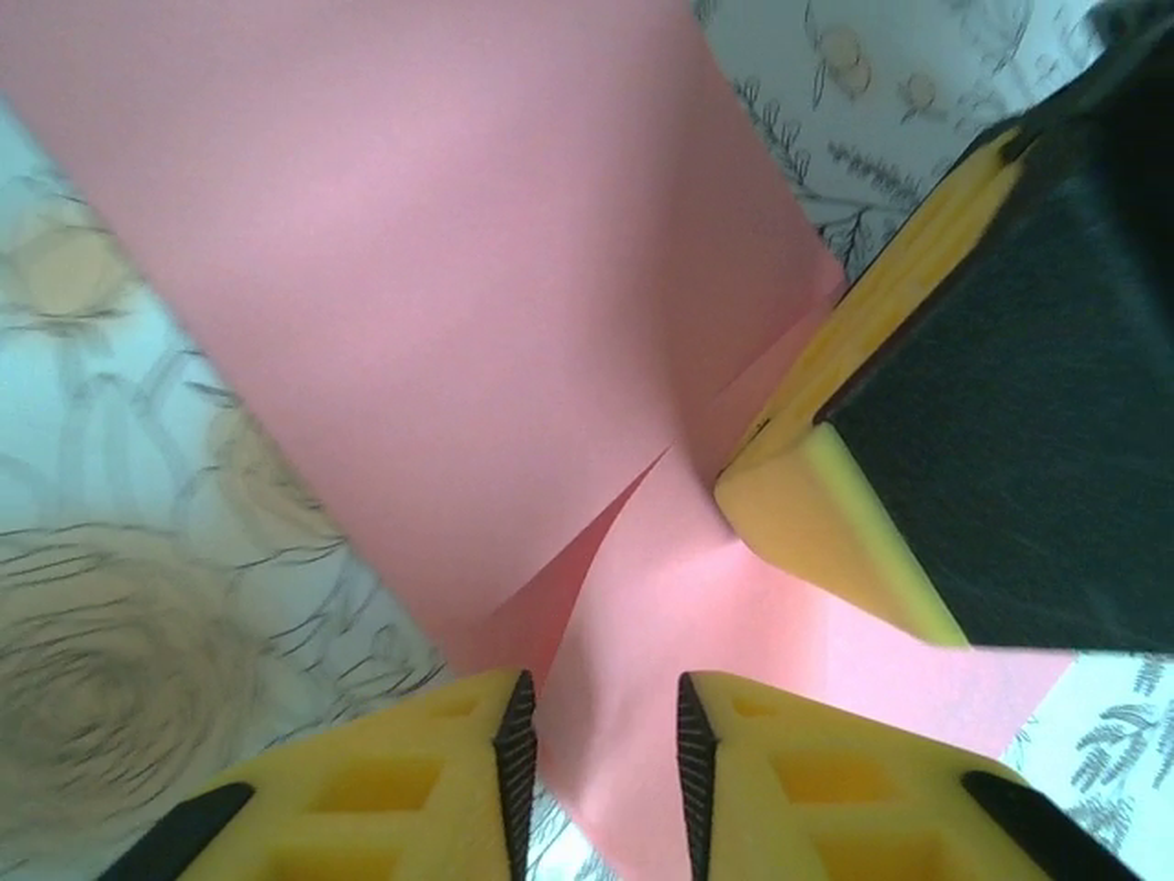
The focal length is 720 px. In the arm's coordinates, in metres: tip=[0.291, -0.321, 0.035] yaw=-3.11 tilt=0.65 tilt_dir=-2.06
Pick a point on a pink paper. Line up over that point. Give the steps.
Pink paper: pixel (490, 248)
Where the gripper would land: (563, 674)
Offset right in the picture ≈ -0.012 m
Offset up in the picture ≈ 0.065 m
Picture right, in the arm's axes = (cos(yaw), sin(yaw)) = (cos(-3.11), sin(-3.11)) = (-1.000, -0.032)
Picture up, in the arm's axes = (-sin(yaw), cos(yaw)) = (0.032, -1.000)
Move = offset right · picture right + offset up · picture up = -0.012 · (-1.000, -0.032) + 0.065 · (0.032, -1.000) = (0.014, -0.065) m
New position = tip + move = (0.291, -0.321) + (0.014, -0.065) = (0.305, -0.386) m
Length of the move = √(0.014² + (-0.065)²) = 0.066 m
Lined up before moving (within 0.02 m)? 0.066 ≥ 0.02, so no
